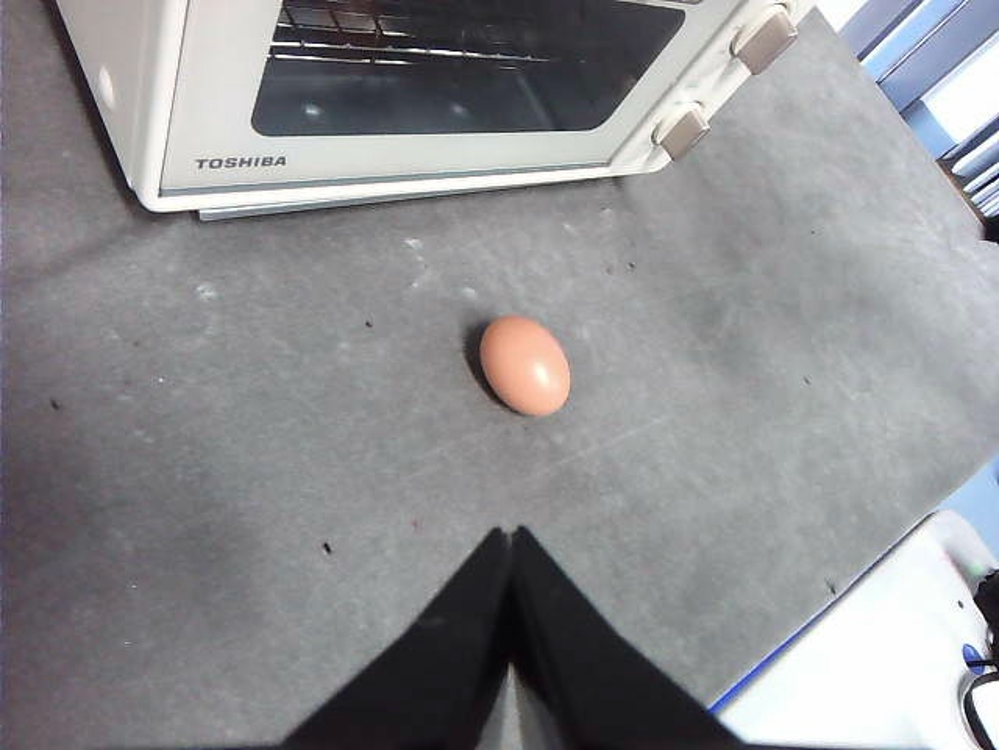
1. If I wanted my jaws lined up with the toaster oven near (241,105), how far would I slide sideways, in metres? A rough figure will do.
Around 0.11 metres to the left.
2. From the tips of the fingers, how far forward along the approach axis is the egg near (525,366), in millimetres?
Approximately 248 millimetres.
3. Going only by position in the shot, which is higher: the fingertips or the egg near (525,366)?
The egg near (525,366) is higher in the shot.
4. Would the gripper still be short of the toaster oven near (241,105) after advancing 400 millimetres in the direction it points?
No
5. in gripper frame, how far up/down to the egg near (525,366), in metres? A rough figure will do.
Move 0.06 metres down.
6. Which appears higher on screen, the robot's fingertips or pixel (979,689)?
In the photo, the robot's fingertips appear higher than pixel (979,689).
